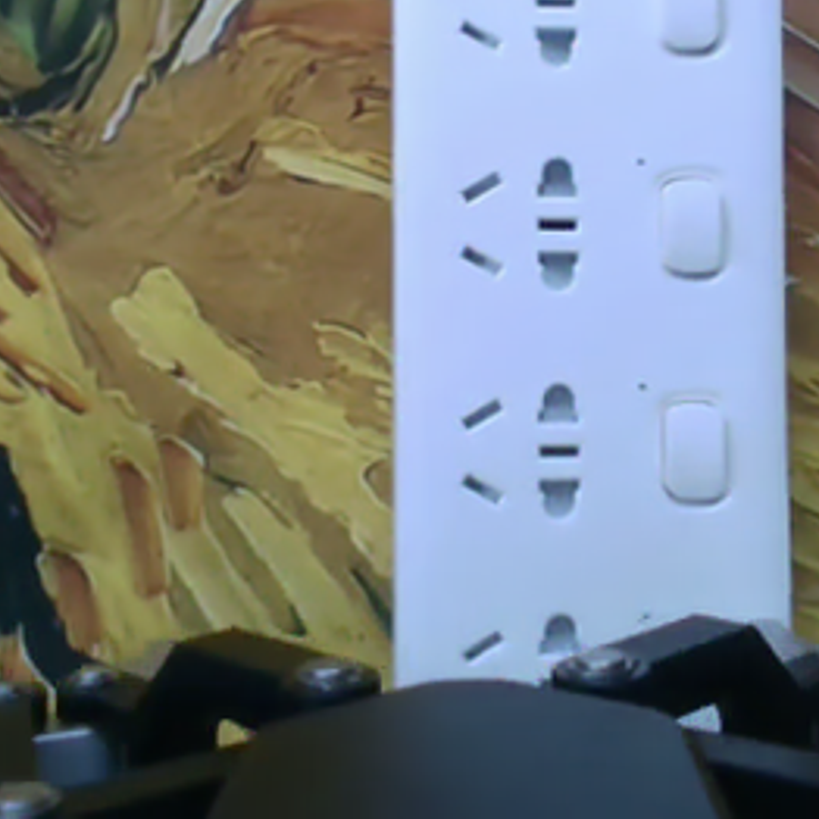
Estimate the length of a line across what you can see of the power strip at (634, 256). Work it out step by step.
Actual size: about 7.2 cm
Edge pixels: (395, 256), (783, 256)
Apparent size = 783 - 395 = 388 px
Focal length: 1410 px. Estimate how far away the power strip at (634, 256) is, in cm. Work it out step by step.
Depth = focal length * actual size / apparent size = 1410 * 7.2 / 388 = 26.2 cm
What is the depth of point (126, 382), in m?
0.280
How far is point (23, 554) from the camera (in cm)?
27.8
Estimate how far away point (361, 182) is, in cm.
28.5
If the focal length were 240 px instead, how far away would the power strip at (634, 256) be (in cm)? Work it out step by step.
Depth = focal length * actual size / apparent size = 240 * 7.2 / 388 = 4.5 cm
